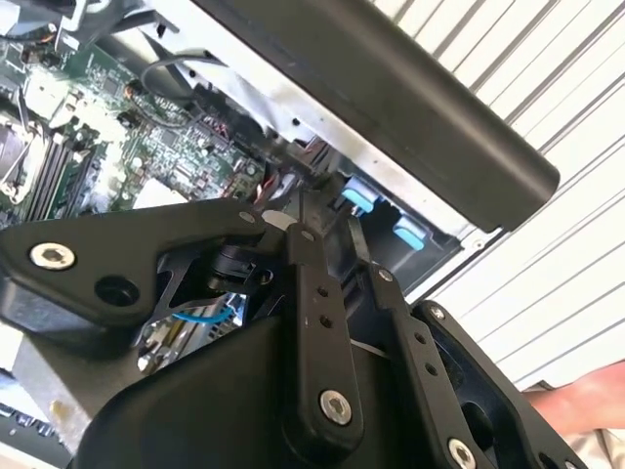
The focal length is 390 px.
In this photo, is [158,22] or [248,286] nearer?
[248,286]

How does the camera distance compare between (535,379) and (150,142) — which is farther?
(535,379)

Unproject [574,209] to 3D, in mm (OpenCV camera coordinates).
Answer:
(224, -20, 325)

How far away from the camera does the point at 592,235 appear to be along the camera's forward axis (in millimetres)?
333

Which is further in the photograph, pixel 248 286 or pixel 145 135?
pixel 145 135

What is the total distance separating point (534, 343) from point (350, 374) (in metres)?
0.408

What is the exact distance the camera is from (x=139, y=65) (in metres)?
0.312

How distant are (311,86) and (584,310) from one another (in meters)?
0.371

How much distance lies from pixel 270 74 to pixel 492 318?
1.141 ft

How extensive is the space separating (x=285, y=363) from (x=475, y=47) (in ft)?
0.915

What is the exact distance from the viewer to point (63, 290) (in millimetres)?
64

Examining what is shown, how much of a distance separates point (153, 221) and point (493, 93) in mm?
282

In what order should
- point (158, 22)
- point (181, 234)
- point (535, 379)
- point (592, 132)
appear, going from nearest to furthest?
1. point (181, 234)
2. point (158, 22)
3. point (592, 132)
4. point (535, 379)

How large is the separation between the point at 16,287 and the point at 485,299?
0.395 meters

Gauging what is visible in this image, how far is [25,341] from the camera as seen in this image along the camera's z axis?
0.066 metres

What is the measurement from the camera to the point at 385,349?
99mm

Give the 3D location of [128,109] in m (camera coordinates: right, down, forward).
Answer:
(-0.154, -0.103, 0.323)

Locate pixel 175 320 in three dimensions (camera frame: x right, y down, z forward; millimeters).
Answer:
(-150, 97, 426)

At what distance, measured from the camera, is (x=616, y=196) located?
0.314m

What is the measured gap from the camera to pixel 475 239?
0.173 m

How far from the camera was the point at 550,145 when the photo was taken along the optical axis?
0.303m

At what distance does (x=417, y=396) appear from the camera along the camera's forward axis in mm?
77

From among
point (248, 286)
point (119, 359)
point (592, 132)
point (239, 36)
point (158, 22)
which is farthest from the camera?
point (592, 132)
